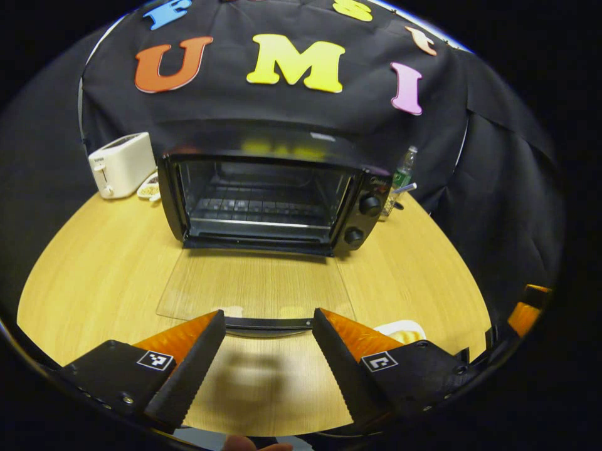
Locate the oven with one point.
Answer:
(270,197)

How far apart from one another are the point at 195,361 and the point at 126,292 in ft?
0.869

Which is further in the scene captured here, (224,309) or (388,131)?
(388,131)

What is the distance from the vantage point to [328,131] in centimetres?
64.3

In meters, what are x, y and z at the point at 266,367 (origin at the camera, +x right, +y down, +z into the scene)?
(-0.035, 0.199, 0.186)

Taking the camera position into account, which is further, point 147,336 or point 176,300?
point 176,300

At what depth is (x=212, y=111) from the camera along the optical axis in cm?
52.1

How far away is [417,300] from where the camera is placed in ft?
1.004

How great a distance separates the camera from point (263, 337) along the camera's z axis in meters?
0.220

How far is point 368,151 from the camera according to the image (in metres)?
0.704

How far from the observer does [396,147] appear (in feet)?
2.246

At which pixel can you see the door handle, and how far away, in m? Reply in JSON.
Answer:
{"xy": [268, 324], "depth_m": 0.222}

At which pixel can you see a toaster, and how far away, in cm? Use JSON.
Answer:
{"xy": [121, 165], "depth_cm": 32.1}

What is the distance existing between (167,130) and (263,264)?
641mm

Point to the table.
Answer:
(88, 281)

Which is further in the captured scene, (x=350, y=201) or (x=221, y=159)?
(x=350, y=201)

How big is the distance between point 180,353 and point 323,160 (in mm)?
253

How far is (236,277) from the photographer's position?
291 millimetres

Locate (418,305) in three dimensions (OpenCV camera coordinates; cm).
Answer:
(22.5, 16.3, 29.9)

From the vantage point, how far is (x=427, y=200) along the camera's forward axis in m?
0.860

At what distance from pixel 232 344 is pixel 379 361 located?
209mm
